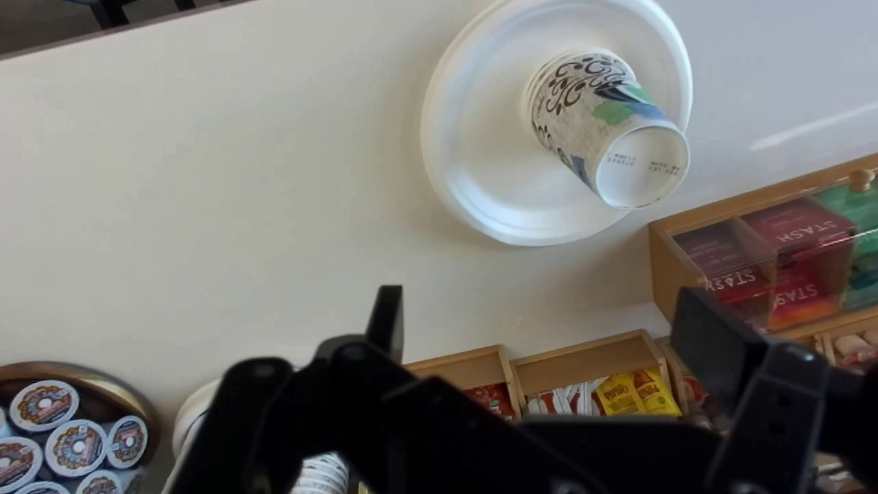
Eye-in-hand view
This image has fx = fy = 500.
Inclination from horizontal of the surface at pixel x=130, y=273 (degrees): 0°
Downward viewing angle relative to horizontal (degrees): 56°
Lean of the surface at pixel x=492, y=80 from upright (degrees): 88°
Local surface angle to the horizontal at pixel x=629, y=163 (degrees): 3°
